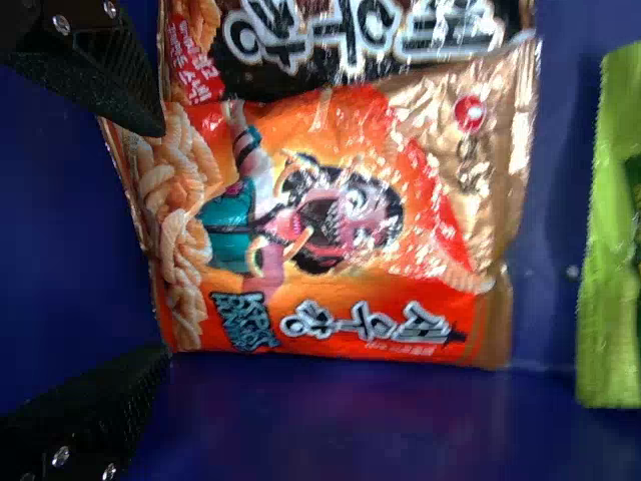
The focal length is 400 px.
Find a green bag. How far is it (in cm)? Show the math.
Position in the image: (611, 241)
Edges: (607, 54), (607, 408)
Apparent span = 408 - 54 = 354 px
Real span ≈ 16.5 cm
Depth = focal length · real span / apparent span = 400 · 16.5 / 354 = 18.6 cm
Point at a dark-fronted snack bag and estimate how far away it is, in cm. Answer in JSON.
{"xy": [361, 30], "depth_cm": 18.6}
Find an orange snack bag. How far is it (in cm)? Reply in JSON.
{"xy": [331, 231], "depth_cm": 19.4}
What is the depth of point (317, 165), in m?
0.188
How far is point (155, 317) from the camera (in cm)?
26.5
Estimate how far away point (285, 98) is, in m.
0.203
